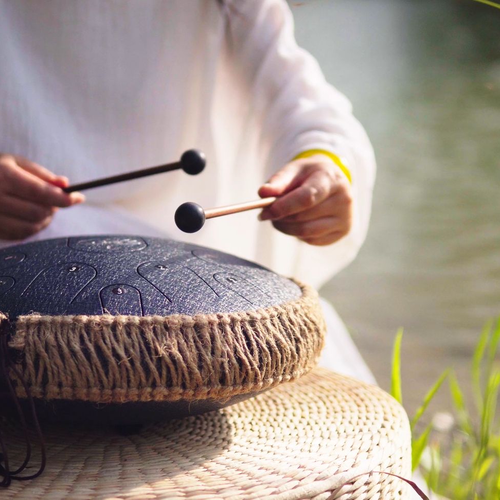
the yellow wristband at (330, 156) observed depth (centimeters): 95.3
